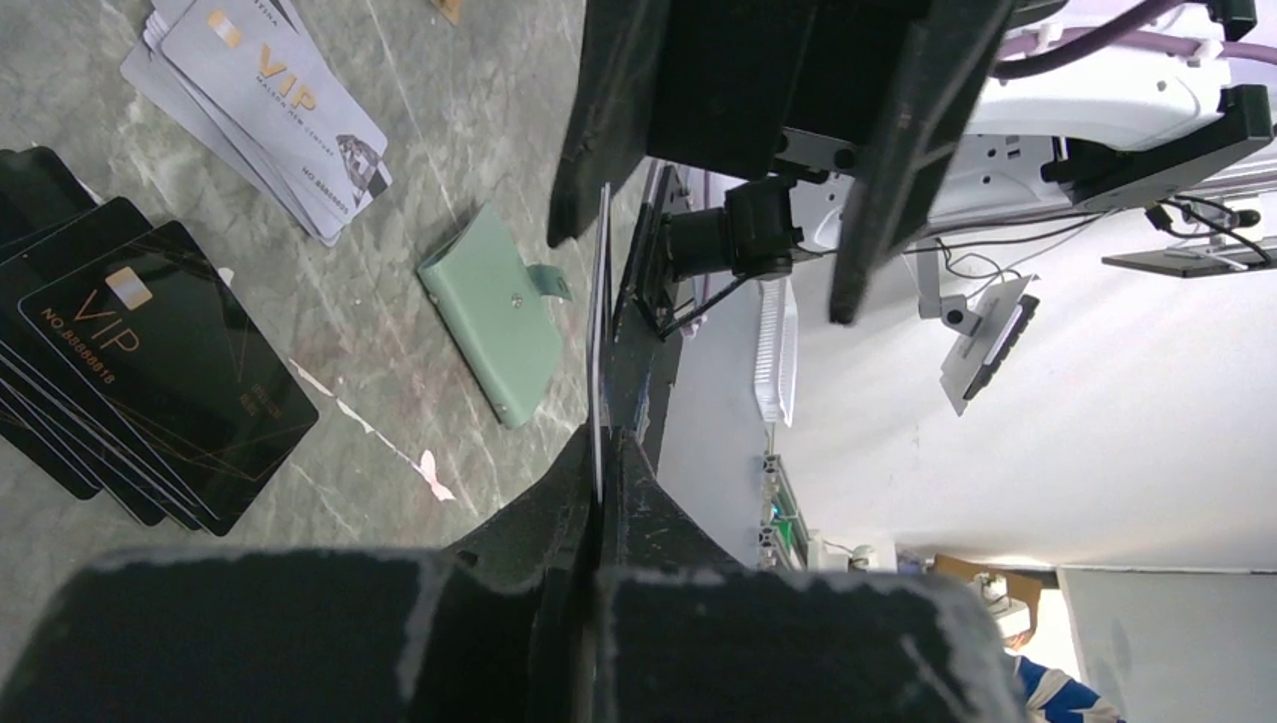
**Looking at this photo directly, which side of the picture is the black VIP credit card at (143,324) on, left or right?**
Left.

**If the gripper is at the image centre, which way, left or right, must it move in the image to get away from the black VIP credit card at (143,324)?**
Right.

